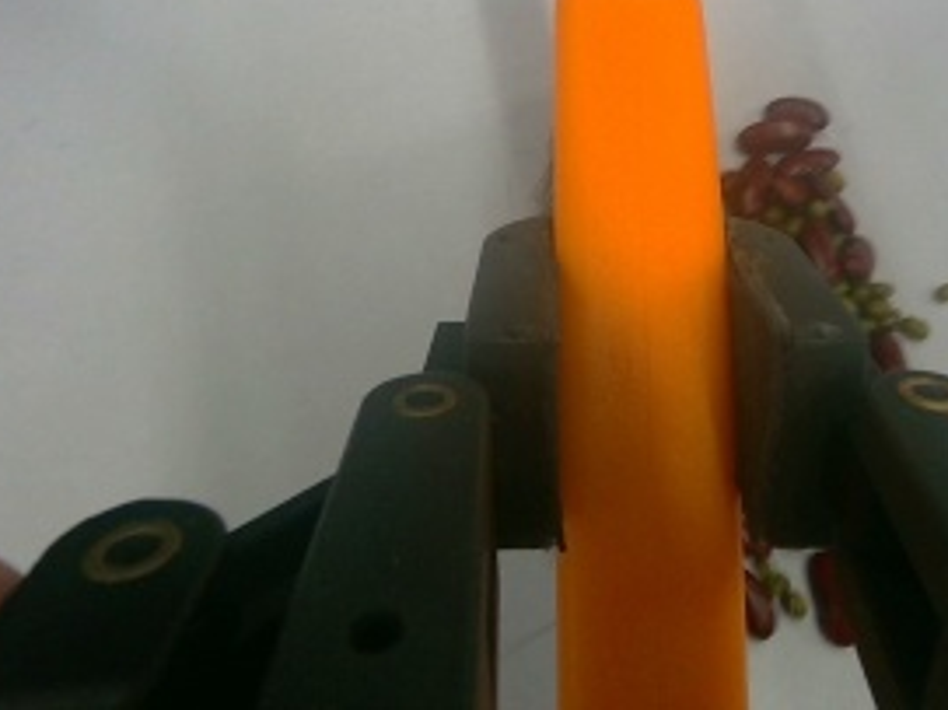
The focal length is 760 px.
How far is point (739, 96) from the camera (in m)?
0.18
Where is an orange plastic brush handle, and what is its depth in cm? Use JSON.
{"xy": [652, 641], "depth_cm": 7.9}
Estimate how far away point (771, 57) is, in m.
0.18
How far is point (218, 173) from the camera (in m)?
0.17
